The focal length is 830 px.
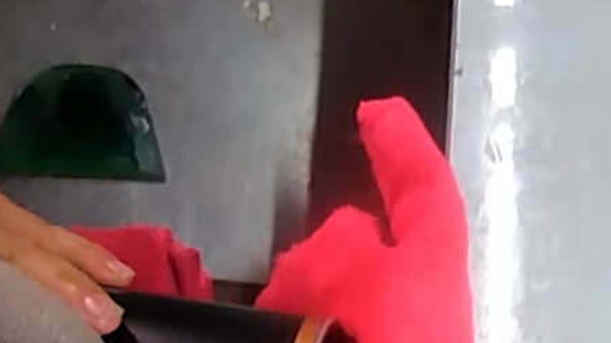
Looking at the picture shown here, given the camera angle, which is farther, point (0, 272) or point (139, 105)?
point (139, 105)

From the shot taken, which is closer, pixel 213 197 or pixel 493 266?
pixel 493 266

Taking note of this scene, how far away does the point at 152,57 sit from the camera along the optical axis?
42.2 cm

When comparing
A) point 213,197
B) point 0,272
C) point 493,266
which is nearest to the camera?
point 0,272

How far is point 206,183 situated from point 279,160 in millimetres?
39

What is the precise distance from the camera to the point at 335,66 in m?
0.43

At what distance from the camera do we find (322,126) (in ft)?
1.40

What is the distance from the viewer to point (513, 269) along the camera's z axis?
0.29 metres

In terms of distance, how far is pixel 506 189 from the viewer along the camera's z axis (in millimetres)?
300

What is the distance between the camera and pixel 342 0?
0.45 meters

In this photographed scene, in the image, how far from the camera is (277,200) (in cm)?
41.3

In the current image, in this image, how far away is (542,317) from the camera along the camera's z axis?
29.1 cm

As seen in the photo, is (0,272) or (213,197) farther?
(213,197)

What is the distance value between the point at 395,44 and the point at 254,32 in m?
0.07

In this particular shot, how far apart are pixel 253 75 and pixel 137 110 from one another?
0.204 feet

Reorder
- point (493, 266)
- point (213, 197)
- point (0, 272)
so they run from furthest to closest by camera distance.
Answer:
point (213, 197), point (493, 266), point (0, 272)

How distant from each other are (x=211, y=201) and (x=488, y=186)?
0.15m

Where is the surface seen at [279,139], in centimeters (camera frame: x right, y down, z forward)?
(-1.3, -1.6, 42.1)

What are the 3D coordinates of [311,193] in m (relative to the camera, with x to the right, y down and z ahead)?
(0.003, 0.011, 0.416)

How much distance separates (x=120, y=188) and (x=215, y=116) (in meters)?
0.06

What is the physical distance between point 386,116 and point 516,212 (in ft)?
0.21

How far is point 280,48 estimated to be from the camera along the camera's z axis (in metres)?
0.43

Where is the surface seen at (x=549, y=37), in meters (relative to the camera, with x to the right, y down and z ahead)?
(0.090, -0.049, 0.317)
